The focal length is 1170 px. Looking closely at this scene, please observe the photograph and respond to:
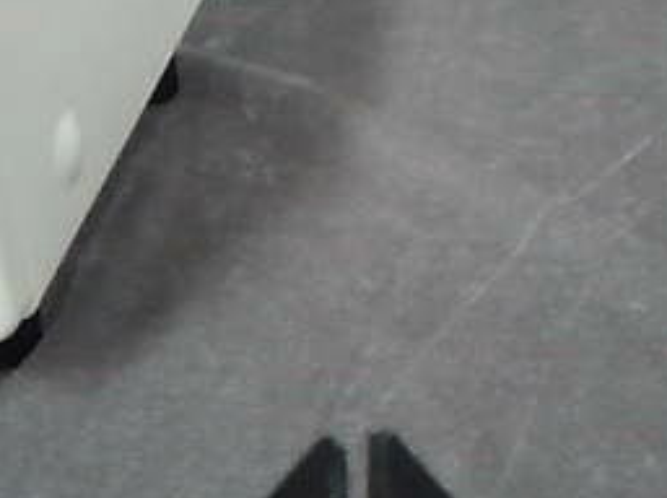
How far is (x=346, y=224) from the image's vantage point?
14.35 inches

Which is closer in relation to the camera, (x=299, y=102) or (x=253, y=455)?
(x=253, y=455)

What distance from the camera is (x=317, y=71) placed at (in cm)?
44.8

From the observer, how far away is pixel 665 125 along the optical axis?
403 millimetres

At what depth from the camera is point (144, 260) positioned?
35.3cm

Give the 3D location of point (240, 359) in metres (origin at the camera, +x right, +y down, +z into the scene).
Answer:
(-0.025, 0.030, 0.316)

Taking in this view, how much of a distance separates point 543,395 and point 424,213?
0.286ft

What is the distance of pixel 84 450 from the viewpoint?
0.292m

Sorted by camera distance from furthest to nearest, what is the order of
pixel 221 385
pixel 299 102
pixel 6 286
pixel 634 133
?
pixel 299 102
pixel 634 133
pixel 221 385
pixel 6 286

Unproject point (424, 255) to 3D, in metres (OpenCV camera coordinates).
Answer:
(0.027, 0.002, 0.350)

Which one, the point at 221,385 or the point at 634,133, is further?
the point at 634,133

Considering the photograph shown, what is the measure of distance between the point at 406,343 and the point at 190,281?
0.069m

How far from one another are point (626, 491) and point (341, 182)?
15.1 cm

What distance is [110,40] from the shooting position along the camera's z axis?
1.084 feet

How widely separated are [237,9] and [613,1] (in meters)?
0.159

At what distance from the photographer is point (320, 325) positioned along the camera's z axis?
0.326m

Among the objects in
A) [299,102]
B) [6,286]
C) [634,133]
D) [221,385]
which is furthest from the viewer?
[299,102]

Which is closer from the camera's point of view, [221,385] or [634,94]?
[221,385]

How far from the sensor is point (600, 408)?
0.294 metres

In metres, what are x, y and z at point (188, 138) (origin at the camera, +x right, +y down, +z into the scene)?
(-0.051, -0.039, 0.412)

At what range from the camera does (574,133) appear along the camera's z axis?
40.2cm

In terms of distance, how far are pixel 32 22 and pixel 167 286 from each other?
0.096 meters

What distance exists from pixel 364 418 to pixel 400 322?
3.9 cm
